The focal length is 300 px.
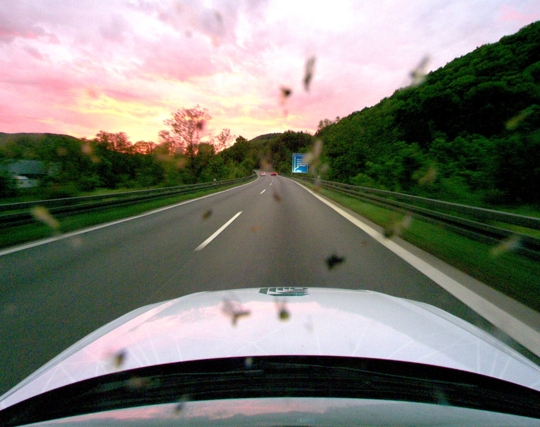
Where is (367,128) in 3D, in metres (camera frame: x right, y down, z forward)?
(14.09, -12.17, 41.44)

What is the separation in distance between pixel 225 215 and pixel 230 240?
439 cm

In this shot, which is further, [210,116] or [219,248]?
[210,116]

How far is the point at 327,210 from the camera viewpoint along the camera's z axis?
1228 cm

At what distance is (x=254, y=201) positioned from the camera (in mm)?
17588

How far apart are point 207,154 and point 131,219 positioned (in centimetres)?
4151

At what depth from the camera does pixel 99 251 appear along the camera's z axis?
6.47m

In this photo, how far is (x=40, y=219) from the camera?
842cm

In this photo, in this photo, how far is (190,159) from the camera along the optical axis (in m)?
48.5

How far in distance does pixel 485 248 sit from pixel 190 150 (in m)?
48.6

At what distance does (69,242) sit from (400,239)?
25.7ft

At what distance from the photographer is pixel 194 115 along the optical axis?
46962mm

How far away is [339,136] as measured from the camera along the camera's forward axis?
158 feet

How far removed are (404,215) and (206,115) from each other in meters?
44.2

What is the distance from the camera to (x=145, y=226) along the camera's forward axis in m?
9.64

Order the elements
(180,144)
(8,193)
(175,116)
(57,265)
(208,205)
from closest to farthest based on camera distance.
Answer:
(57,265)
(208,205)
(175,116)
(180,144)
(8,193)

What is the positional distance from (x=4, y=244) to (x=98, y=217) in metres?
3.82

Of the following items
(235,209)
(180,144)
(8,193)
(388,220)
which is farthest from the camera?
(8,193)

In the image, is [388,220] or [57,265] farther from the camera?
[388,220]

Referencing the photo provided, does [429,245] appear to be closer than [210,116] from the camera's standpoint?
Yes

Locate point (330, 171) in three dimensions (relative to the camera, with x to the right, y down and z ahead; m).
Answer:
(12.41, -8.54, 59.76)

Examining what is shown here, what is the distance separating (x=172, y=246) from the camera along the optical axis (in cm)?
669

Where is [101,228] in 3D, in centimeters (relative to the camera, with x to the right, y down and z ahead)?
(-531, 41, 977)
